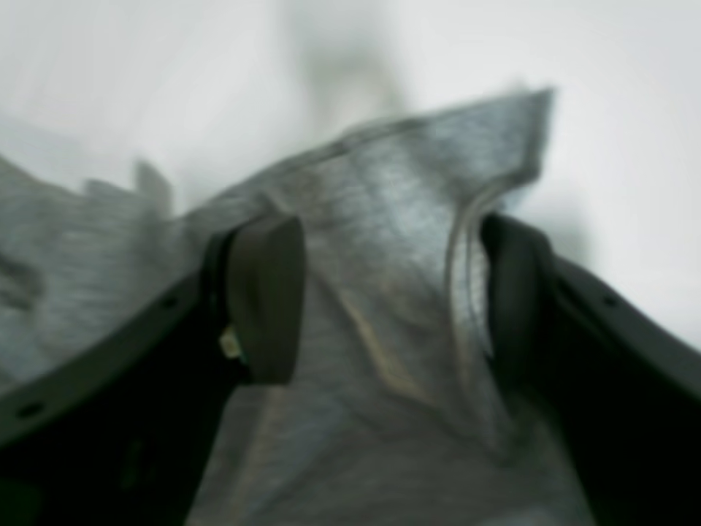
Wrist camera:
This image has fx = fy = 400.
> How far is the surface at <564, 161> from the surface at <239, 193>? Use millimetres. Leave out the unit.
97
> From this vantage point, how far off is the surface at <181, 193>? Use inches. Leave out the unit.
5.3
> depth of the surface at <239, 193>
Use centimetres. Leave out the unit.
13.1
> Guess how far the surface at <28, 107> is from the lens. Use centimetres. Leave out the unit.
17.2
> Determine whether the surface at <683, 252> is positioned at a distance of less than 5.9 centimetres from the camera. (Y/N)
N.
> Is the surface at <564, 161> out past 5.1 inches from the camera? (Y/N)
N.
